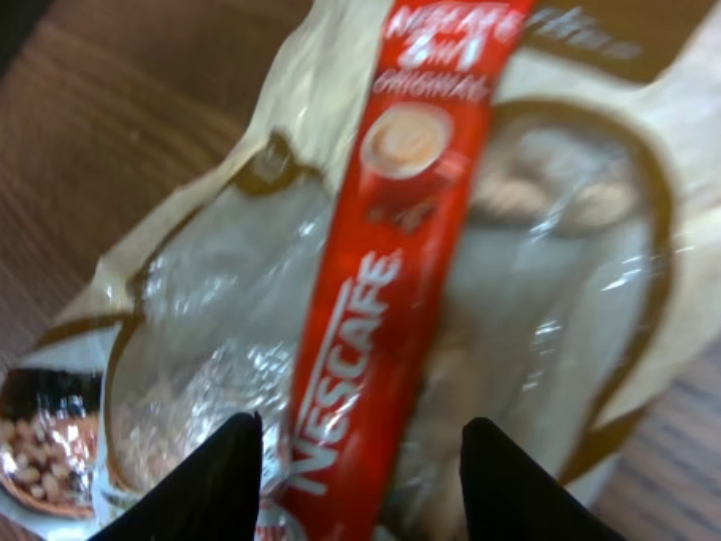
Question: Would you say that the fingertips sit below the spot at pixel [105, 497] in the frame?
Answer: No.

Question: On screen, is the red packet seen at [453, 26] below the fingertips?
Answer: No.

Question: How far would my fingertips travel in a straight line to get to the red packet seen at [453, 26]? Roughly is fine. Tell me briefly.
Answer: It's 91 mm.

